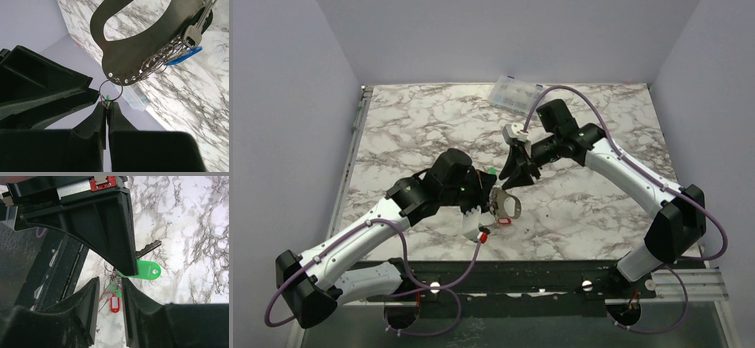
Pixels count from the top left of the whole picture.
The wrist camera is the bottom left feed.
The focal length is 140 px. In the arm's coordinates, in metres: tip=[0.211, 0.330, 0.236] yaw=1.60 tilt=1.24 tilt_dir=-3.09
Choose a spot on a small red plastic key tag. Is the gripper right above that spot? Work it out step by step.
Small red plastic key tag: pixel (114, 303)
Going straight down, the gripper lands at: (121, 302)
Offset right in the picture: about -0.017 m
Offset up in the picture: about -0.003 m
Picture right, in the arm's axes = (cos(yaw), sin(yaw)) = (cos(1.60), sin(1.60)) = (-0.029, 1.000)
Picture up, in the arm's axes = (-sin(yaw), cos(yaw)) = (-1.000, -0.029)
Move = offset right * picture right + offset up * picture up = -0.017 * (-0.029, 1.000) + (-0.003) * (-1.000, -0.029) = (0.003, -0.017) m
Target = tip + move = (0.211, 0.330) + (0.003, -0.017) = (0.214, 0.313) m
Length of the move = sqrt(0.003^2 + (-0.017)^2) = 0.017 m
Lined up (within 0.02 m)? 0.017 < 0.02, so yes
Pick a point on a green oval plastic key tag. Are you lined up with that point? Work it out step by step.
Green oval plastic key tag: pixel (145, 271)
Going straight down, the gripper lands at: (121, 302)
Offset right in the picture: about 0.038 m
Offset up in the picture: about 0.010 m
Picture right, in the arm's axes = (cos(yaw), sin(yaw)) = (cos(1.60), sin(1.60)) = (-0.029, 1.000)
Picture up, in the arm's axes = (-sin(yaw), cos(yaw)) = (-1.000, -0.029)
Move = offset right * picture right + offset up * picture up = 0.038 * (-0.029, 1.000) + 0.010 * (-1.000, -0.029) = (-0.011, 0.038) m
Target = tip + move = (0.211, 0.330) + (-0.011, 0.038) = (0.200, 0.368) m
Length of the move = sqrt((-0.011)^2 + 0.038^2) = 0.040 m
Lined up (within 0.02 m)? 0.040 >= 0.02, so no
